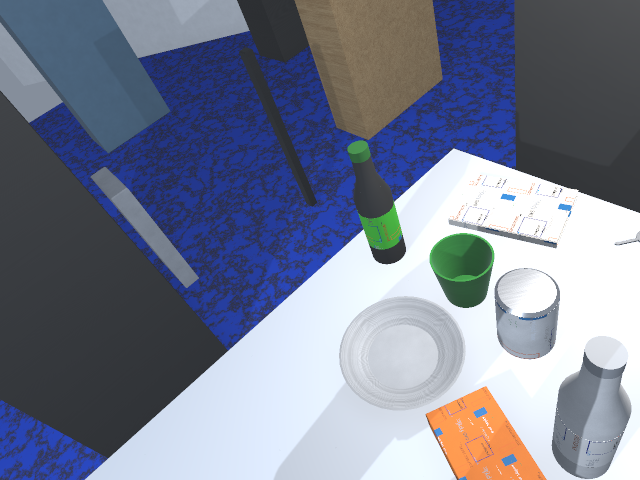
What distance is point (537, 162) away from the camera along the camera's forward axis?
3.684 feet

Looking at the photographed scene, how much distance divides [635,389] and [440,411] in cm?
23.4

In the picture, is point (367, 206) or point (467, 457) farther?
point (367, 206)

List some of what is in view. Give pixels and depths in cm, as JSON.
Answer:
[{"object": "bottle", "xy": [592, 410], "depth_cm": 41.3}, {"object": "can", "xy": [527, 312], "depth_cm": 55.0}]

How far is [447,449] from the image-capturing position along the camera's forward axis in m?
0.542

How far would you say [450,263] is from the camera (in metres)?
0.722

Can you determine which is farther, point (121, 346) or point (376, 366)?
point (121, 346)

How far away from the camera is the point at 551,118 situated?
1.010 m

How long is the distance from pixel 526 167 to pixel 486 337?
65.4 centimetres

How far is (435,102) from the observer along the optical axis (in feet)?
7.986

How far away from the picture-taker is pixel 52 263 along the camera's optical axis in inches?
46.18

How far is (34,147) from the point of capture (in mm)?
1041

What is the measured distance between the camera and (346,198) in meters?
2.140

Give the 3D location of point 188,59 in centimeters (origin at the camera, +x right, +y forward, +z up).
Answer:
(-111.3, 394.4, 152.8)

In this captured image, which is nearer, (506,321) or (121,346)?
(506,321)

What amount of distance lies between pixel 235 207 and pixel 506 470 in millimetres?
1990

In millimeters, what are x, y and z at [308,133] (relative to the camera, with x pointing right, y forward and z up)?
(-64, 2605, 596)

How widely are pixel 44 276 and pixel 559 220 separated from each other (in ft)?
3.824
